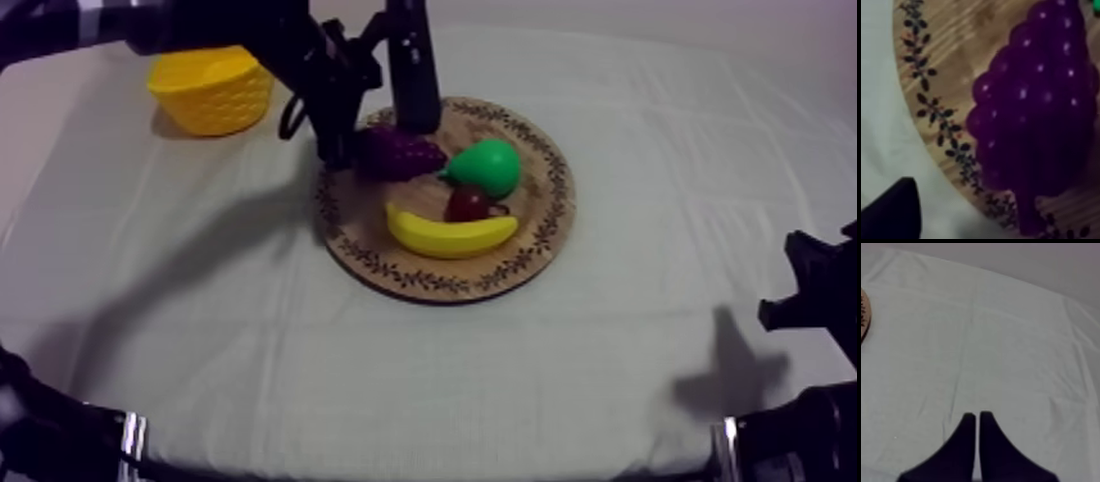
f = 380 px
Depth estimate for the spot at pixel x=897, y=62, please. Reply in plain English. 27.4 centimeters from the camera.
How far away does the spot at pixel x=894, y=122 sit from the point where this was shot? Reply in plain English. About 29.7 centimeters.
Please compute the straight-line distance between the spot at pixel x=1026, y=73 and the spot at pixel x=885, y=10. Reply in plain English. Somewhere around 15.7 centimeters.
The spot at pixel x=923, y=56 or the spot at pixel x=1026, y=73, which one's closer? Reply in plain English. The spot at pixel x=1026, y=73 is nearer.
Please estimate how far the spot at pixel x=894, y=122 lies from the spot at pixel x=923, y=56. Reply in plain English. 6.4 centimeters or so.
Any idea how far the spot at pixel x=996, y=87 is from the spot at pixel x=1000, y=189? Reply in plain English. They're about 5.8 centimeters apart.
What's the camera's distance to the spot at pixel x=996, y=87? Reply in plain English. That's 19.5 centimeters.
